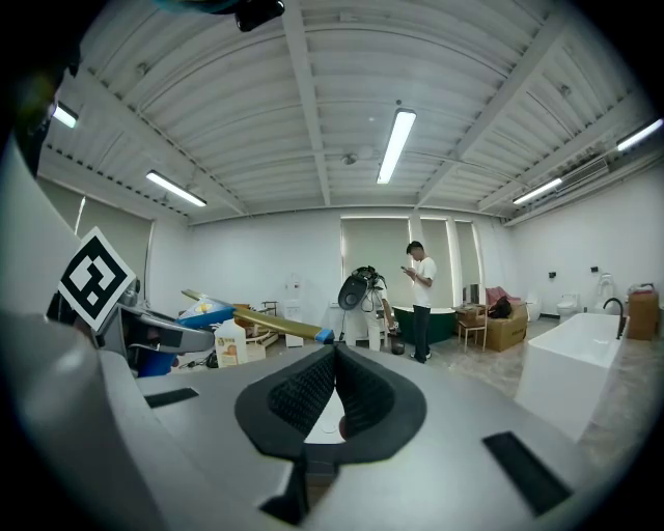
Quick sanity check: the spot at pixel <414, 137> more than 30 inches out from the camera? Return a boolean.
True

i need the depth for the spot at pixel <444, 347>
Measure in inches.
84.1 inches

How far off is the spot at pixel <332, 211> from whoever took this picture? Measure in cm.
340.2 centimetres

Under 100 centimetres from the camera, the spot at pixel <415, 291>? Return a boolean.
False

